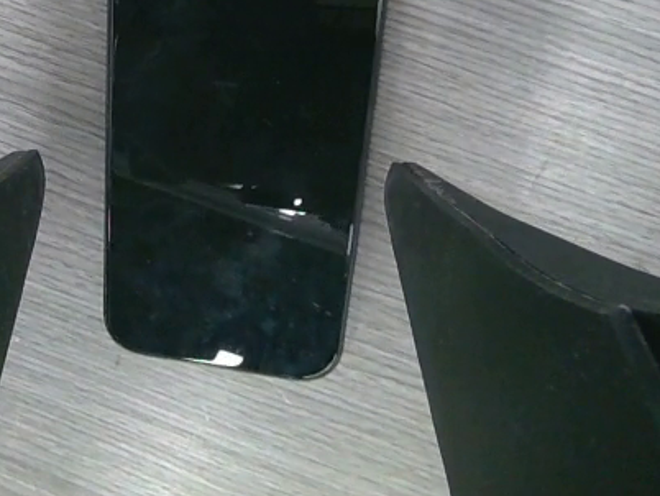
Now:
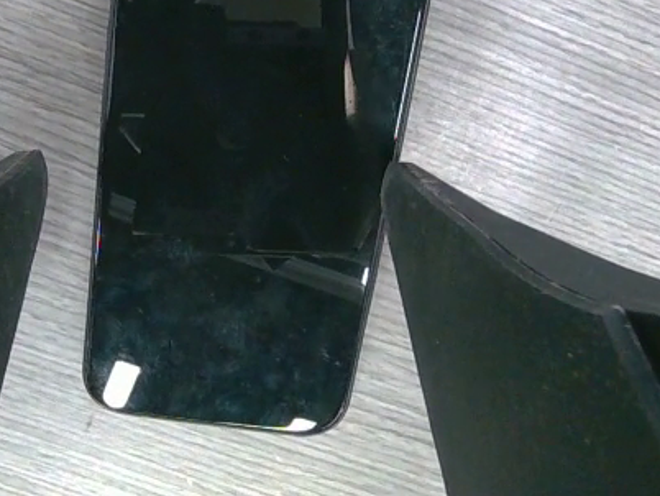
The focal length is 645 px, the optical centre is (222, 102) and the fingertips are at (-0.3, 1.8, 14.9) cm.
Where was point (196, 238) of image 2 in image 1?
[193, 196]
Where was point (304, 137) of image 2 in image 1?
[283, 101]
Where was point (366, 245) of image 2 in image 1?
[348, 202]
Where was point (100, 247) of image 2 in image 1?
[112, 202]
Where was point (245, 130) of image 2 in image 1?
[230, 97]
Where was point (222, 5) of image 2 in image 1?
out of view
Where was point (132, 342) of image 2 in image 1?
[142, 290]
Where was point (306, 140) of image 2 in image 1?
[285, 104]
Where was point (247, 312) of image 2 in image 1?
[242, 264]
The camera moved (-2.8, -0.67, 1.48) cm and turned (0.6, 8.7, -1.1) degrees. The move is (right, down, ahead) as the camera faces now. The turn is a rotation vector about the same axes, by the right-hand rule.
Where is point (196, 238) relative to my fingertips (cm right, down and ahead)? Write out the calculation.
Same point in image 1: (193, 196)
Lens distortion: small
Without the rotation = (193, 196) rotated by (-0.6, -8.7, 1.1) degrees = (91, 203)
Parallax in x = 91 − 196 = -105 px
Pixels from centre = 91 − 222 = -131 px
Depth = (focal length × move right − pixels from centre × move ahead) ÷ parallax = (645 × (-2.8) − (-131) × 1.48) ÷ (-105) = (-1806 − (-193.88)) ÷ (-105) = -1612.12 ÷ (-105) = 15.4 cm
Right of the camera = (x − centre x) × depth ÷ focal length = (196 − 222) × 15.4 ÷ 645 = -0.6 cm
Down from the camera = (y − centre y) × depth ÷ focal length = (238 − 102) × 15.4 ÷ 645 = 3.2 cm
Offset = (right, down, depth) − fingertips = (-0.6, 3.2, 15.4) − (-0.3, 1.8, 14.9) = (-0.3, 1.4, 0.5) cm
Is that point where the fingertips would close? maybe
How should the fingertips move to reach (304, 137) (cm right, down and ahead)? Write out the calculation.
Same point in image 1: (283, 101)
Lens distortion: small
Without the rotation = (283, 101) rotated by (-0.6, -8.7, 1.1) degrees = (185, 108)
Parallax in x = 185 − 304 = -119 px
Pixels from centre = 185 − 222 = -37 px
Depth = (focal length × move right − pixels from centre × move ahead) ÷ parallax = (645 × (-2.8) − (-37) × 1.48) ÷ (-119) = (-1806 − (-54.76)) ÷ (-119) = -1751.24 ÷ (-119) = 14.7 cm
Right of the camera = (x − centre x) × depth ÷ focal length = (304 − 222) × 14.7 ÷ 645 = 1.9 cm
Down from the camera = (y − centre y) × depth ÷ focal length = (137 − 102) × 14.7 ÷ 645 = 0.8 cm
Offset = (right, down, depth) − fingertips = (1.9, 0.8, 14.7) − (-0.3, 1.8, 14.9) = (2.2, -1.0, -0.2) cm
Is that point where the fingertips would close? maybe
